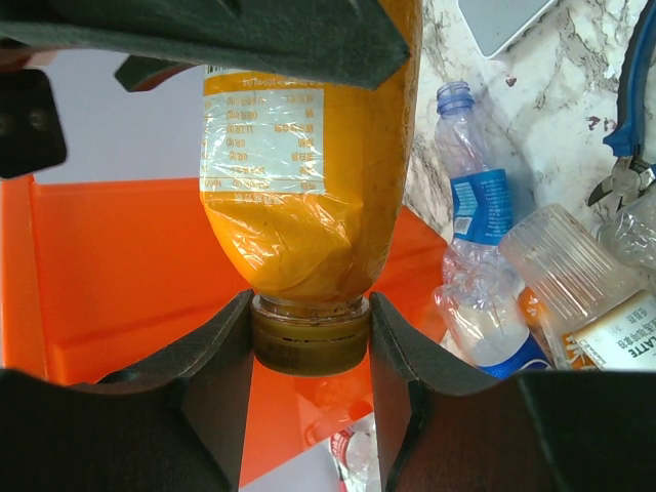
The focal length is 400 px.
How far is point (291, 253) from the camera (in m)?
0.11
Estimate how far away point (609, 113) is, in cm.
28.6
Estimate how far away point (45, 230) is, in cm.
29.3
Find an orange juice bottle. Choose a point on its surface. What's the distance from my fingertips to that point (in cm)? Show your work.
Where the fingertips would meet: pixel (313, 302), depth: about 14.9 cm
Orange juice bottle: pixel (303, 159), depth: about 10.2 cm
Ahead = object depth - fingertip depth = 10.2 - 14.9 = -4.7 cm
Right of the fingertips: about 0.0 cm
Down from the fingertips: about -4.2 cm
Straight-line distance = sqrt(ahead^2 + right^2 + down^2) = sqrt((-4.7)^2 + 0.0^2 + (-4.2)^2) = 6.3 cm
